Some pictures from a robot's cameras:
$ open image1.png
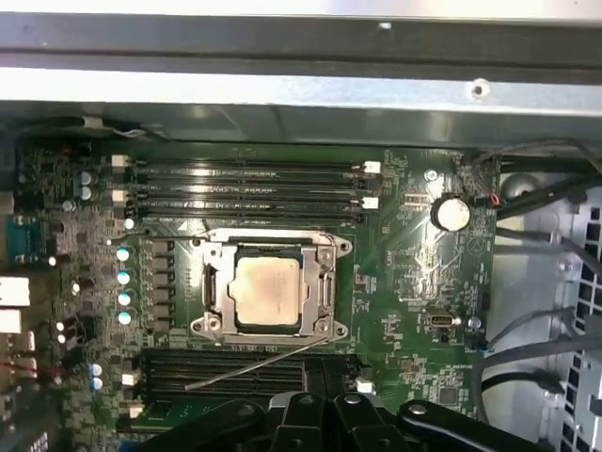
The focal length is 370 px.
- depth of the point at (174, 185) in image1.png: 236 mm
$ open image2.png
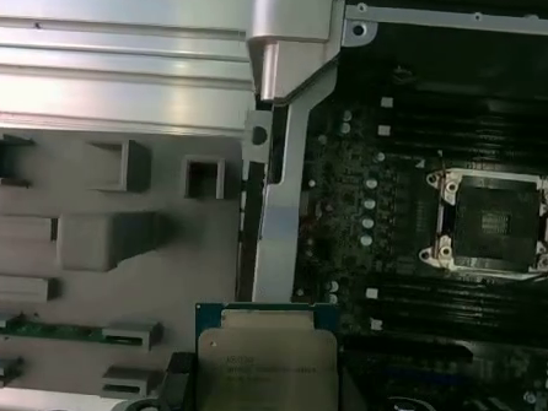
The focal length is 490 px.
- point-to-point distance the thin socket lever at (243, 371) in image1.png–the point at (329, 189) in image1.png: 134 mm
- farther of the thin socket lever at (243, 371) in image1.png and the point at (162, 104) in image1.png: the thin socket lever at (243, 371) in image1.png
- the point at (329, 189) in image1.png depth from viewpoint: 235 mm
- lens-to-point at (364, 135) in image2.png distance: 365 mm
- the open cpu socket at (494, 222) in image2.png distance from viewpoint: 364 mm
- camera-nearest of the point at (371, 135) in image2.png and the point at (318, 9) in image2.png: the point at (318, 9) in image2.png
